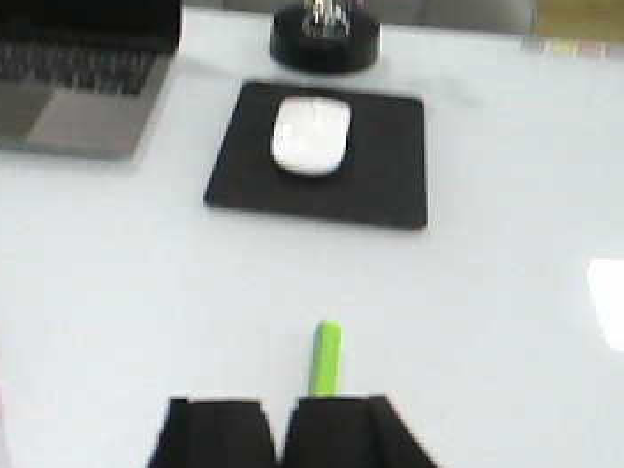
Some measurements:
(1) distance from camera to the spot at pixel x=78, y=288 in inches?
Solution: around 21.5 in
(2) distance from camera to the spot at pixel x=621, y=126 in inches?
Solution: around 30.3 in
(3) distance from camera to the spot at pixel x=350, y=163 in inches?
Solution: around 26.9 in
(4) distance from camera to the spot at pixel x=144, y=221 in inches?
Solution: around 23.8 in
(5) distance from camera to the spot at pixel x=68, y=209 in inches?
Solution: around 23.9 in
(6) distance from camera to the spot at pixel x=133, y=136 in inches?
Solution: around 26.5 in
(7) the camera and the spot at pixel x=62, y=75 more than 40 in apart?
Solution: nope
